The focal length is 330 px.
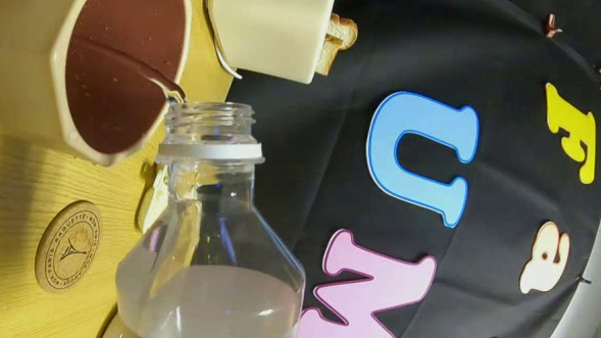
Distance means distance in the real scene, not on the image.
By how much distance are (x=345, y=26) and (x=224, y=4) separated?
0.19m

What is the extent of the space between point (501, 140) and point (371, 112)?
39.2cm

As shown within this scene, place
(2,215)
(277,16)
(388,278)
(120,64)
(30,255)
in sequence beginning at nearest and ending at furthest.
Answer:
(120,64) → (2,215) → (30,255) → (277,16) → (388,278)

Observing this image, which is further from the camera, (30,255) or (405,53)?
(405,53)

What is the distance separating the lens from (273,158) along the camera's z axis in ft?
2.31

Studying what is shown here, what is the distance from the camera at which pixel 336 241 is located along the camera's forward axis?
0.70m

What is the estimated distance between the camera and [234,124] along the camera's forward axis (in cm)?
9.6

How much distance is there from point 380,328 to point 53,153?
76.6 cm

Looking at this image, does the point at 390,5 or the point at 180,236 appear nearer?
the point at 180,236

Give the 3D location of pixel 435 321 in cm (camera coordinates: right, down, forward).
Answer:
(36.5, 41.2, 71.4)

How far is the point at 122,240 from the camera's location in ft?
1.04

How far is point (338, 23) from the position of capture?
1.493 feet

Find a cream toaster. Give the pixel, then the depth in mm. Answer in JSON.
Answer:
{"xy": [272, 19], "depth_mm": 371}

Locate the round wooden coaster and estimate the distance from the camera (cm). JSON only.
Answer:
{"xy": [67, 246], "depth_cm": 20.7}

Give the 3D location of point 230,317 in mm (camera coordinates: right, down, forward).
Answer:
(-17, 45, 80)

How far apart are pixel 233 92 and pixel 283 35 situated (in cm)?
33.7

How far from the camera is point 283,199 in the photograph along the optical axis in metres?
0.69

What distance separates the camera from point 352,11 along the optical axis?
0.78m

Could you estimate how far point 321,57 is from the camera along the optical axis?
1.520 feet

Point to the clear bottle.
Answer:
(209, 300)

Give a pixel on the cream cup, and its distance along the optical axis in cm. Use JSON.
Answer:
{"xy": [44, 55], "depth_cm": 4.9}
